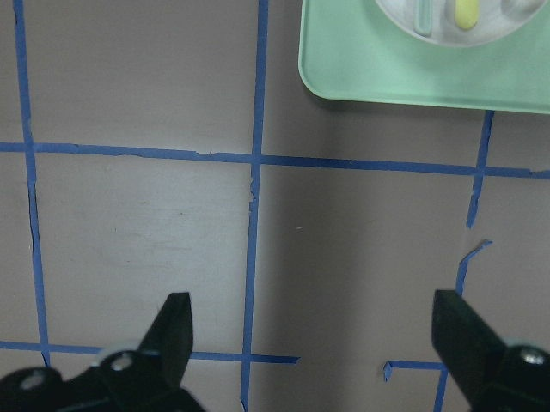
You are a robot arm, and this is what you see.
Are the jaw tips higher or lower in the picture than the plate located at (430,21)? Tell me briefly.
In the picture, the jaw tips appear lower than the plate located at (430,21).
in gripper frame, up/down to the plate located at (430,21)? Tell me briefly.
Looks like 16.5 cm up.
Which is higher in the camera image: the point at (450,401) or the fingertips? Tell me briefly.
In the camera image, the fingertips appear higher than the point at (450,401).
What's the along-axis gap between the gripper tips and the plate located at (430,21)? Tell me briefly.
27.2 cm in the pointing direction.
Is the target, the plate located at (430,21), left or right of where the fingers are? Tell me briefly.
Right, that's it.
